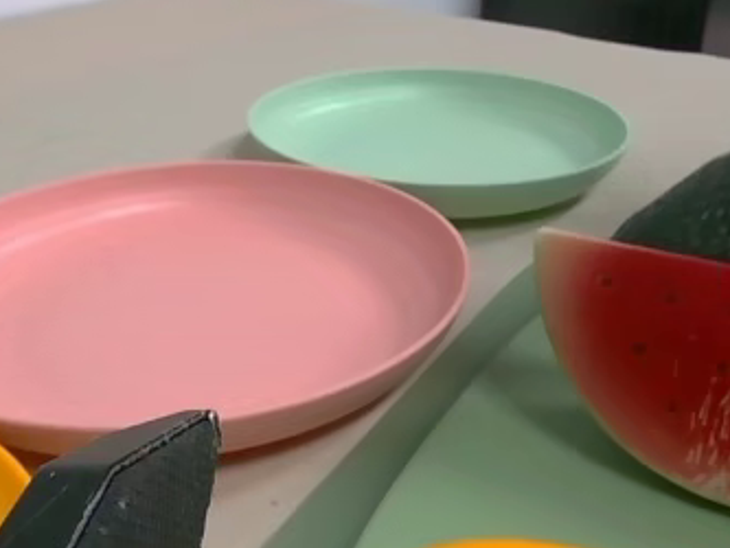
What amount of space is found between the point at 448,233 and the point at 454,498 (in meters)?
0.12

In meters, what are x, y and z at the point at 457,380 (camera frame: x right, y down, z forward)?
(0.026, 0.030, 0.243)

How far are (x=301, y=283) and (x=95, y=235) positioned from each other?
8.6 cm

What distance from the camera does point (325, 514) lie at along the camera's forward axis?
19.2 cm

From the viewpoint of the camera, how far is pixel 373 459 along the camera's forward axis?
0.21 metres

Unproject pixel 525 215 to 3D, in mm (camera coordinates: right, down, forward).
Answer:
(66, -24, 357)

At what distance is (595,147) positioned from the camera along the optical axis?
418 millimetres

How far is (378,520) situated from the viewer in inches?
7.15

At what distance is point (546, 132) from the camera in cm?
45.5

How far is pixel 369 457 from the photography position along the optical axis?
8.34 inches

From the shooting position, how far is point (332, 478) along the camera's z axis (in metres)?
0.20

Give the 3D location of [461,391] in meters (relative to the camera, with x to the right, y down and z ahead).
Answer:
(0.027, 0.033, 0.236)

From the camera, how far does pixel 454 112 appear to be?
49.2 cm

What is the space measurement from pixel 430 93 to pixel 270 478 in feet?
1.14

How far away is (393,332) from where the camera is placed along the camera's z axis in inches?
10.24

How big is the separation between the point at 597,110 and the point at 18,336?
0.30 meters

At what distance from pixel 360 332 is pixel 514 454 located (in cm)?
7.7

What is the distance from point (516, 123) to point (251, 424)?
0.32 meters
